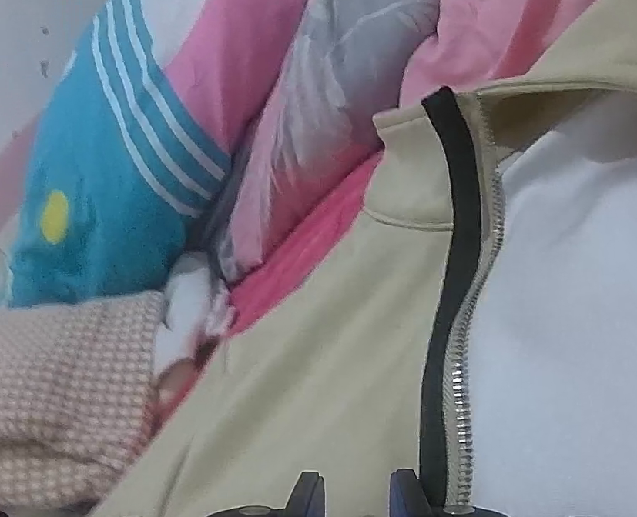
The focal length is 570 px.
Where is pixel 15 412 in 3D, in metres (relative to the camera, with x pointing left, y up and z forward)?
(0.253, -0.117, 0.418)

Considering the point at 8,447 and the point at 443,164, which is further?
the point at 8,447

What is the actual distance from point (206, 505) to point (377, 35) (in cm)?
32.7

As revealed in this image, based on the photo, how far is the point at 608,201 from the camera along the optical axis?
0.148 metres

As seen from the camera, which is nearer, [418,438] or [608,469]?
[608,469]

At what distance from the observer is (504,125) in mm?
206

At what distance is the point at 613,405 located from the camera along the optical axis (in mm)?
102

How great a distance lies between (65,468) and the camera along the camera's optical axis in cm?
41.8

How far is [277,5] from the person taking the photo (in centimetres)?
48.5

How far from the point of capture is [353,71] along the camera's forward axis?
16.18 inches

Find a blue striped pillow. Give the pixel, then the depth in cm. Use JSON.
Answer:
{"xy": [110, 159], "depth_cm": 55.0}

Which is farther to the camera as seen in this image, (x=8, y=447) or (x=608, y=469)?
(x=8, y=447)

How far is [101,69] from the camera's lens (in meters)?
0.586

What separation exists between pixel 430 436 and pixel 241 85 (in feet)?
1.364

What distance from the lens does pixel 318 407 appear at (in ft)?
0.706

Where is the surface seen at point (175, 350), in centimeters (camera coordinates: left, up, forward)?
(12.1, -7.4, 46.9)

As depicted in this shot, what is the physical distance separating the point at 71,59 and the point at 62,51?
1029 millimetres

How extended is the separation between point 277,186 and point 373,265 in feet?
0.728
